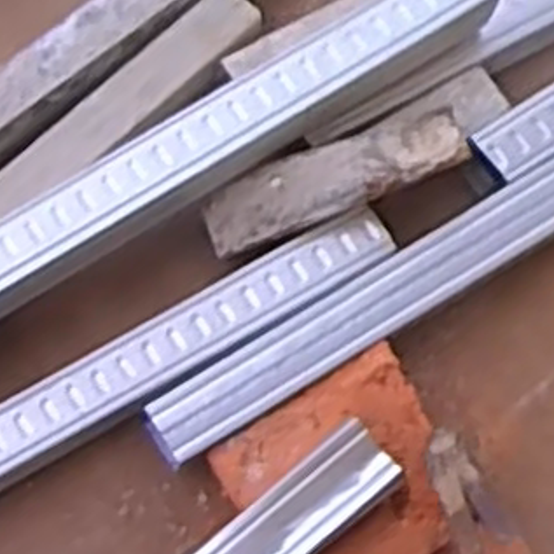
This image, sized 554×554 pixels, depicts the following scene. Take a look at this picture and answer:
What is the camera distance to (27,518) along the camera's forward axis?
62.2cm

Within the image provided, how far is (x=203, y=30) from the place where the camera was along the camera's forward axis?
685 mm

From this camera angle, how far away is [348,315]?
634 millimetres

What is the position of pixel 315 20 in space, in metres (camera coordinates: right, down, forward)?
(0.021, -0.147, 0.699)

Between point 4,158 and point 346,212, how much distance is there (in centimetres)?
19.3

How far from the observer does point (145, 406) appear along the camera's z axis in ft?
1.979

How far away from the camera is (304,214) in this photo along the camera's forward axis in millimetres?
651

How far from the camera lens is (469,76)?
706 millimetres

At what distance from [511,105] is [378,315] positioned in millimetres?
156

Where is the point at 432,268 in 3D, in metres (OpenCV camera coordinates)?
(0.084, -0.004, 0.653)

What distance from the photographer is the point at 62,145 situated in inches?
25.96

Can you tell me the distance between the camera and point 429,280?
2.133 feet

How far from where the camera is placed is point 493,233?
66.3 centimetres

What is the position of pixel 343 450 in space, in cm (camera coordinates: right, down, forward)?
(3.2, 8.3, 56.1)
